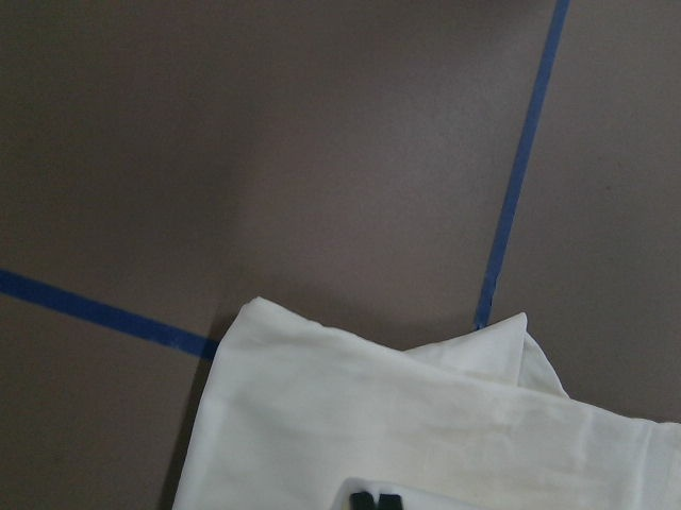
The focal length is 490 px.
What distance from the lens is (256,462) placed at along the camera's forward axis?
0.246 metres

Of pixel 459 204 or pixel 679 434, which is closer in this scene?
pixel 459 204

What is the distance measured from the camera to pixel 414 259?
0.294 m

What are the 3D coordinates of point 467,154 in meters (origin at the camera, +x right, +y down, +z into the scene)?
(0.080, -0.066, 0.313)

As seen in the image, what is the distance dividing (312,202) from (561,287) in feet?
0.582

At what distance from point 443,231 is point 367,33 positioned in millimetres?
128

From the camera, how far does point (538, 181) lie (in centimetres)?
33.1

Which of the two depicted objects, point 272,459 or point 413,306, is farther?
point 413,306

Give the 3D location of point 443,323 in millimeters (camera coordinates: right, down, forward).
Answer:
(61, 39, 296)

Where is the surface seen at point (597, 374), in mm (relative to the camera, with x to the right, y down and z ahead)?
(171, 78, 330)

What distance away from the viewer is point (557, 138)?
33.8cm

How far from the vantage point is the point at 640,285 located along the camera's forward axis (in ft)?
1.151

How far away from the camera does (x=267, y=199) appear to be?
0.269 metres

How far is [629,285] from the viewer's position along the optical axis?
348mm

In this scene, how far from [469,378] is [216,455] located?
5.59 inches

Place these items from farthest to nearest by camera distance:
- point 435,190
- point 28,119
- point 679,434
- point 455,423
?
point 679,434, point 435,190, point 455,423, point 28,119

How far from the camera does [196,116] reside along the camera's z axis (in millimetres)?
262

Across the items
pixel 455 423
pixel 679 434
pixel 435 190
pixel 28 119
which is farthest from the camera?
pixel 679 434

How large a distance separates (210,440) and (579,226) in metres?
0.270

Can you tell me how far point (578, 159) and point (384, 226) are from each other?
15.7cm

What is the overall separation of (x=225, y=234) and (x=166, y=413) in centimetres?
9.4

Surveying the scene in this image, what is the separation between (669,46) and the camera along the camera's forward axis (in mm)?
383

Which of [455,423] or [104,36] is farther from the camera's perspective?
[455,423]
